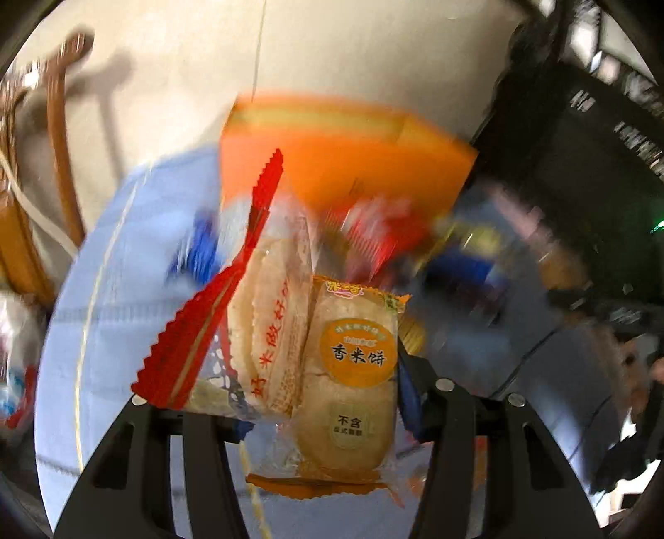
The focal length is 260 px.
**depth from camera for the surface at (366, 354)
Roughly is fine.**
93mm, roughly.

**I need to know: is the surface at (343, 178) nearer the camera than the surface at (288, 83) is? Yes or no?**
Yes.

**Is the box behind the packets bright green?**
No, the box is orange.

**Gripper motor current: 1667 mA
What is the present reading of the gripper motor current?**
The reading is 1667 mA.

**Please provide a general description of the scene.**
A black gripper is positioned around two wrapped snack packets above a surface covered in blue fabric. An orange box and several blurred, colourful packets lie behind them. Part of a wooden chair is visible on the left, and dark equipment occupies the right side.

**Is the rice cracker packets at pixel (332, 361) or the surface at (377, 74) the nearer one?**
The rice cracker packets at pixel (332, 361), by the look of it.

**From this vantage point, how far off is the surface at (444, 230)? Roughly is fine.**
Around 288mm.

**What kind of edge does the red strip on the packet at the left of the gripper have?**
The red strip has a serrated, zigzag edge.

